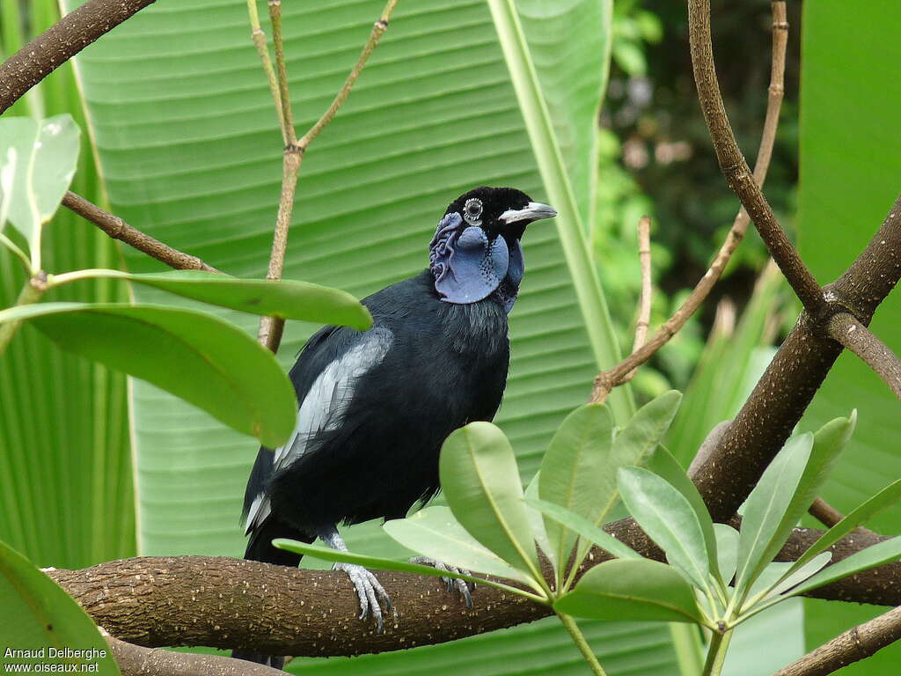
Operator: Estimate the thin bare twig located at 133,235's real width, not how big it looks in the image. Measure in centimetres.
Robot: 1.2 cm.
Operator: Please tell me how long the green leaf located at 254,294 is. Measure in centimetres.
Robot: 13.5 cm.
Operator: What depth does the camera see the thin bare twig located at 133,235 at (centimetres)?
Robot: 109.4 cm.
